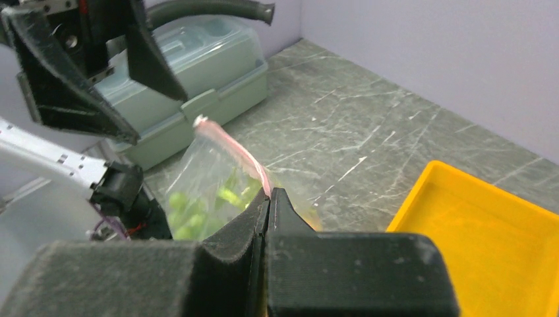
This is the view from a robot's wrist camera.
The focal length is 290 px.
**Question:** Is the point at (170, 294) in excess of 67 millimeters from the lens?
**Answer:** No.

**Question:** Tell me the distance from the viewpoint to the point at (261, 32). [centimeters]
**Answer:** Close to 92.6 centimeters.

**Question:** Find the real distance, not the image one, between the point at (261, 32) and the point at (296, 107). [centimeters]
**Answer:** ~31.3 centimeters

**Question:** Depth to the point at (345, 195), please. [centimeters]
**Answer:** Around 61.7 centimeters.

